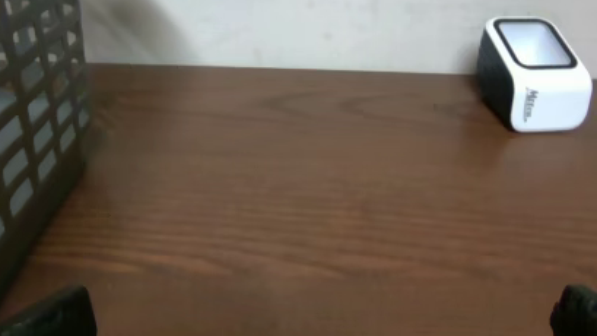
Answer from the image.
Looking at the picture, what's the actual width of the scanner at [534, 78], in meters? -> 0.119 meters
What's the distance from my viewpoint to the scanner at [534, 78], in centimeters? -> 46.2 centimeters
